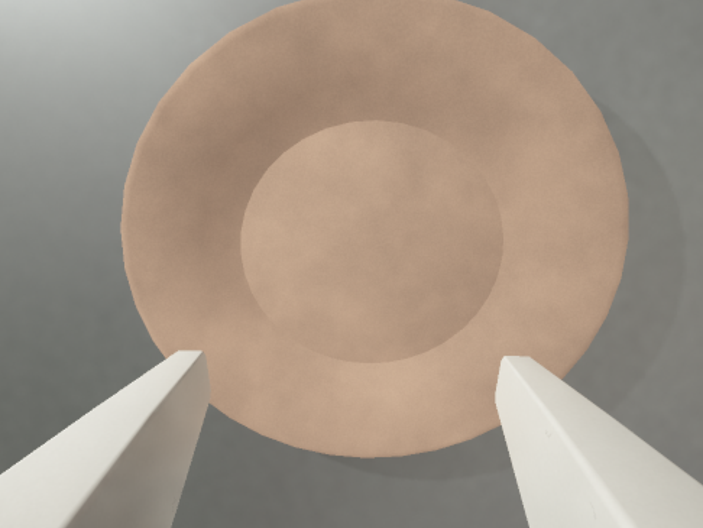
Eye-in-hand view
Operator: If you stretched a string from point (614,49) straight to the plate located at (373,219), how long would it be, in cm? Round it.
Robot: about 12 cm
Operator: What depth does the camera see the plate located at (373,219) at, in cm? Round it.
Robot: about 22 cm
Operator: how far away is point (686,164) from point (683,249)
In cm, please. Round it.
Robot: about 4 cm
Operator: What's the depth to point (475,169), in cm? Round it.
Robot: about 21 cm
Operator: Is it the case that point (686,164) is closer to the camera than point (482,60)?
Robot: no
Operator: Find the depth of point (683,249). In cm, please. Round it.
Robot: about 23 cm
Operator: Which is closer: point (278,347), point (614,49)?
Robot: point (614,49)
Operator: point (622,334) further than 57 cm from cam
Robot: no
